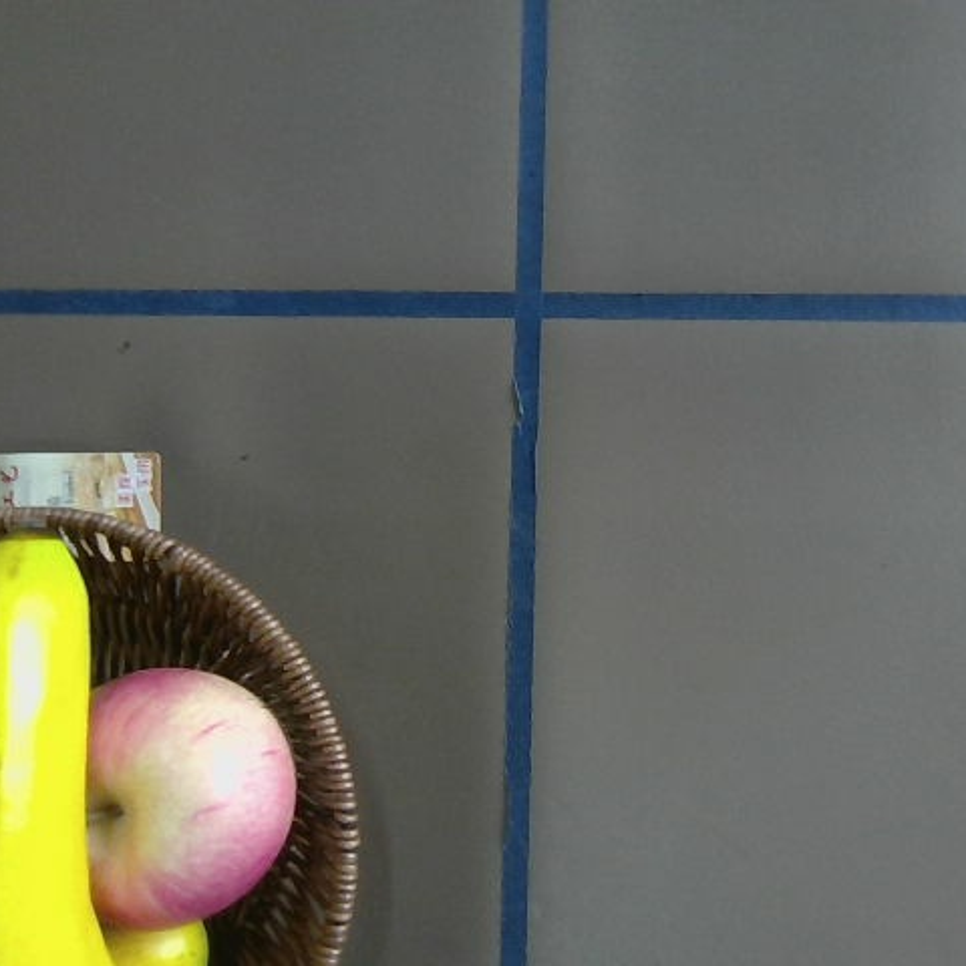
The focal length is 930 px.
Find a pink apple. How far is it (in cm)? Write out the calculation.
Position in the image: (190, 789)
Opposite edges: (188, 668), (194, 917)
Span in the image = sqrt((194 - 188)^2 + (917 - 668)^2) = 249 px
Real span: about 7.6 cm
Distance from the camera = focal length * real span / span in the image = 930 * 7.6 / 249 = 28.4 cm
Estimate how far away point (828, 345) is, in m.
0.350
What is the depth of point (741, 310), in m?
0.352
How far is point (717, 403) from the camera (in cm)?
35.2
